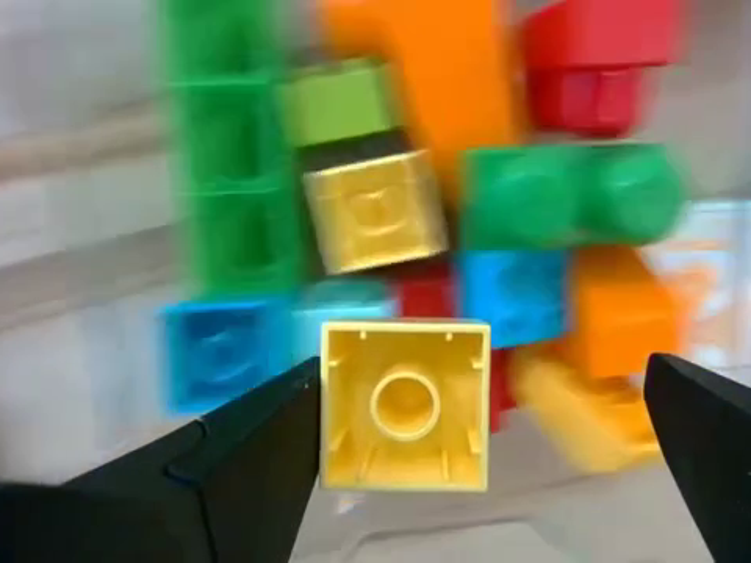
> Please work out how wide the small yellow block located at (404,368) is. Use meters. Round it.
Maybe 0.03 m.
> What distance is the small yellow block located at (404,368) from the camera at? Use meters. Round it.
0.10 m from the camera.
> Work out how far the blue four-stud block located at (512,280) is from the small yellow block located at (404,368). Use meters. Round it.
Roughly 0.06 m.
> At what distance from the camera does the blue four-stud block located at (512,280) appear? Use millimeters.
Somewhere near 155 mm.
